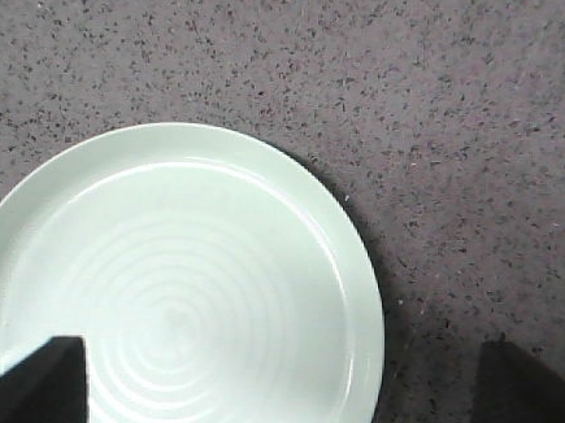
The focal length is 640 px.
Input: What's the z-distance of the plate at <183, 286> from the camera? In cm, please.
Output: 28.9
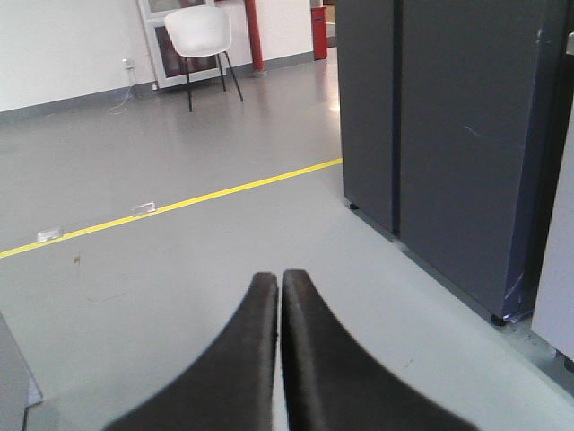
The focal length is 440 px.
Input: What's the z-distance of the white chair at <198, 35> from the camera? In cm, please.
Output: 361.3
